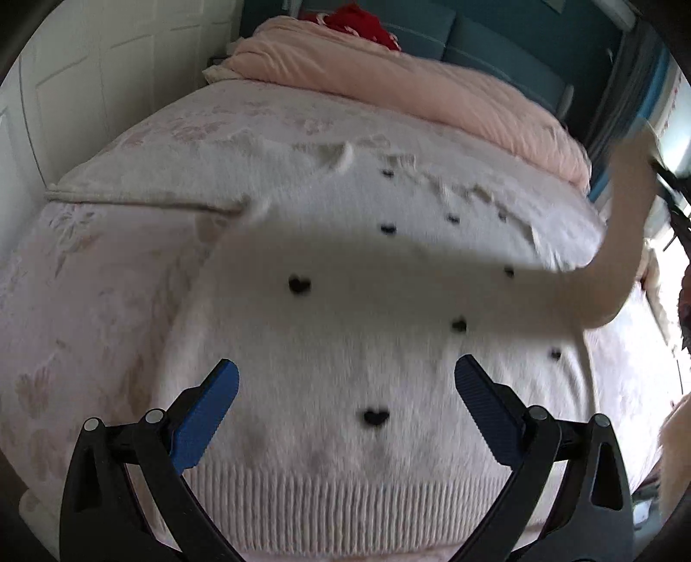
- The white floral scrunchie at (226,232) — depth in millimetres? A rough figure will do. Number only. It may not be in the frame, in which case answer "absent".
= absent
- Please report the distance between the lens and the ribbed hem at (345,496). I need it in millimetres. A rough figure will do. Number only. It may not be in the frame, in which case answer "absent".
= 135
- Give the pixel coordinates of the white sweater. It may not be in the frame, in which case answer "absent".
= (345,328)
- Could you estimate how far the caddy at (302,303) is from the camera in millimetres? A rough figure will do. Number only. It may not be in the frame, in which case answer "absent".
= absent
